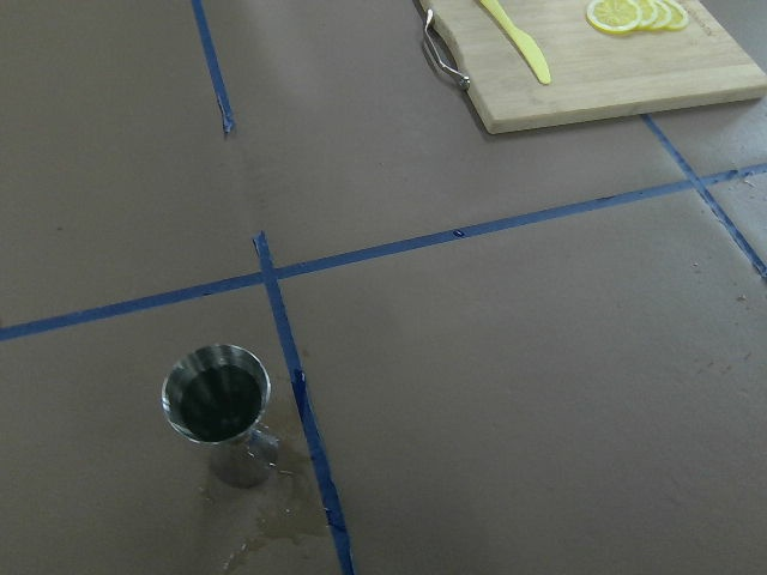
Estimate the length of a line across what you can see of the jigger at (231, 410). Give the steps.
Physical size ≈ 4.3 cm
Edges: (196, 442), (268, 378)
Apparent size = √((268 − 196)² + (442 − 378)²) = 96 px
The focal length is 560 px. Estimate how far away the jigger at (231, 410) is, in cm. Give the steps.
Distance = focal length × physical size / apparent size = 560 × 4.3 / 96 = 25.1 cm
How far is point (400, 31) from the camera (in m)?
0.586
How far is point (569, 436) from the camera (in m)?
0.382
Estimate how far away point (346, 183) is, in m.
0.475
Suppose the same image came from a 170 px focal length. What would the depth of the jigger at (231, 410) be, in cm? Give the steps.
Distance = focal length × physical size / apparent size = 170 × 4.3 / 96 = 7.6 cm
